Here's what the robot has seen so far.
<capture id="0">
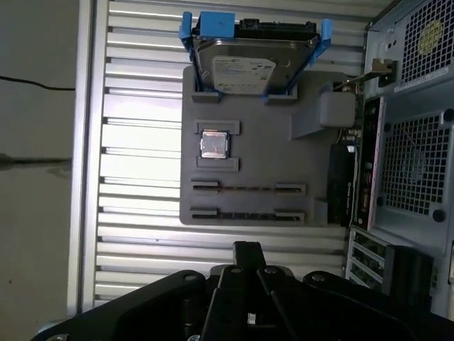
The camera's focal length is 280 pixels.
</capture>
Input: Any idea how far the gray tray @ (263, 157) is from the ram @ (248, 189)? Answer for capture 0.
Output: approx 4.6cm
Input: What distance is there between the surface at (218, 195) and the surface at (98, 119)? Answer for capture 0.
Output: Roughly 18.7cm.
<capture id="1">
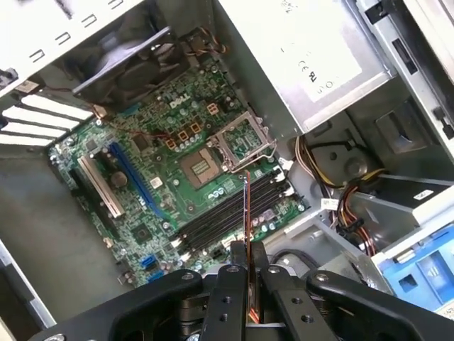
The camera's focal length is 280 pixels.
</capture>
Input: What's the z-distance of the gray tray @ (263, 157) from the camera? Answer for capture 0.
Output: The gray tray @ (263, 157) sits about 36.8cm away.
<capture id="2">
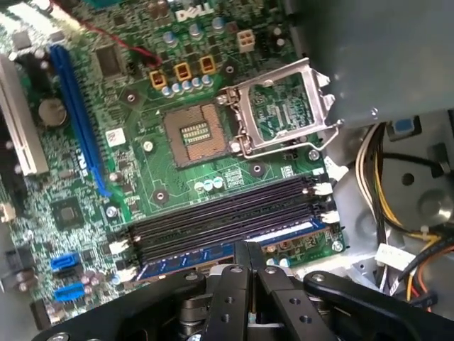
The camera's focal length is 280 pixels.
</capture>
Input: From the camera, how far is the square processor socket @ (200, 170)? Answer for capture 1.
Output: Estimated at 35.1cm.
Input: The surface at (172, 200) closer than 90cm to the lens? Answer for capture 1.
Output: yes
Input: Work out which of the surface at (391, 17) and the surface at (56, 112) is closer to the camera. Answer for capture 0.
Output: Looks like the surface at (391, 17).
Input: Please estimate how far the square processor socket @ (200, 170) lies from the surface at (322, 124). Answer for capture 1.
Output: The distance is about 16.5cm.
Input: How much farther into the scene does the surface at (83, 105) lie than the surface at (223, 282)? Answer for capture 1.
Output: Depth difference is 20.5cm.
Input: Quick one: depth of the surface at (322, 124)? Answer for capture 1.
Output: It's 35.5cm away.
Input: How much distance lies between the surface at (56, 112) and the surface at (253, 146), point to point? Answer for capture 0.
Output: Around 105.8cm.
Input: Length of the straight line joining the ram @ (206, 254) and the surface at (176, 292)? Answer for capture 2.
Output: Just about 9.5cm.
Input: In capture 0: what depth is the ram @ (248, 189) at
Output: I'd estimate 36.7cm.
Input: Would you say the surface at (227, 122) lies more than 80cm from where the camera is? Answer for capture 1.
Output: no
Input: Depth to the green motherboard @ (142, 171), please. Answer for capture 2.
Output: Somewhere near 20.7cm.
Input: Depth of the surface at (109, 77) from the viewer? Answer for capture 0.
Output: It's 36.8cm away.
